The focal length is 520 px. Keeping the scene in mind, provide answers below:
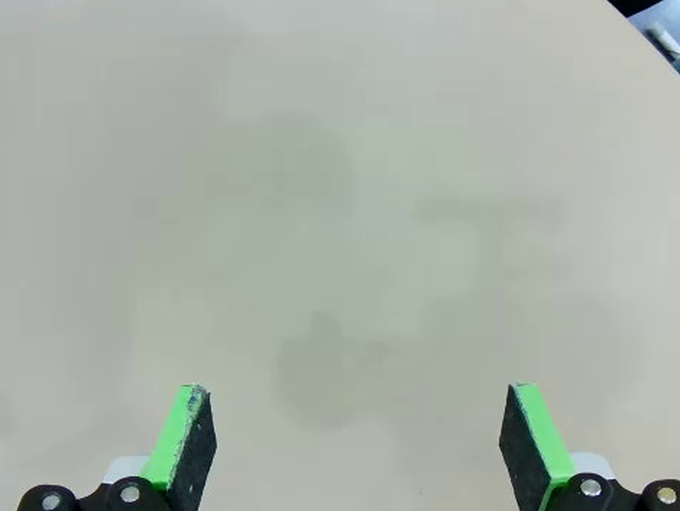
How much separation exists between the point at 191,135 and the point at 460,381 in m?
0.192

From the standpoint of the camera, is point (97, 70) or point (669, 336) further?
point (669, 336)

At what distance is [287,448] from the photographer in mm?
252

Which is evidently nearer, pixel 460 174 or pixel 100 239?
pixel 100 239

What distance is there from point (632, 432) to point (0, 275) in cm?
38.2

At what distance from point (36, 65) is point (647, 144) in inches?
15.27

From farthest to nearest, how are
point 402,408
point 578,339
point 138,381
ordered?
point 578,339, point 402,408, point 138,381

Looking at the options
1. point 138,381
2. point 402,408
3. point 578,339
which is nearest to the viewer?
point 138,381

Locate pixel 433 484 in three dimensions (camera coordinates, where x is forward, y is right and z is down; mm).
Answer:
(262, 50, 123)

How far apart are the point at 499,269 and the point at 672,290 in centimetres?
13.5

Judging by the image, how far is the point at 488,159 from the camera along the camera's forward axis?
0.942 ft

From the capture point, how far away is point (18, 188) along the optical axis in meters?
0.243

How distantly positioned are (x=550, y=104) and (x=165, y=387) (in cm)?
27.4

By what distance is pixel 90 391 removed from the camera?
239mm

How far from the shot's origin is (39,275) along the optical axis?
24.1 centimetres

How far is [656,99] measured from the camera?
317 mm

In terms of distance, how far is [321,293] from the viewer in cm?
26.4

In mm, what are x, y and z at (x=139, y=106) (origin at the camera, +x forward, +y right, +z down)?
(258, -107, -79)

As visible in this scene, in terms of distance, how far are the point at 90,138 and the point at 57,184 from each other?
0.030 m

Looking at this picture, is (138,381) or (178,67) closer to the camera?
(138,381)

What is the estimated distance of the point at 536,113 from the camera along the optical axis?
0.972ft

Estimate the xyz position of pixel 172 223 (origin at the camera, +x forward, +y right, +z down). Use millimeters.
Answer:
(255, -84, -16)

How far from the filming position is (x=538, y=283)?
0.284 m
